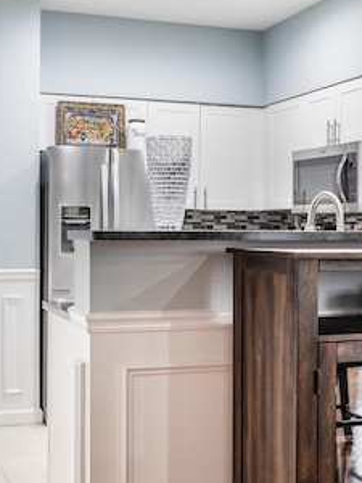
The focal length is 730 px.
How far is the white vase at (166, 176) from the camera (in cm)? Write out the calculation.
Edges: (169, 135), (169, 230)
True size ~ 31.2 cm
Size in pixels = 230 - 135 = 95 px
Depth = focal length * true size / size in pixels = 730 * 31.2 / 95 = 239.7 cm
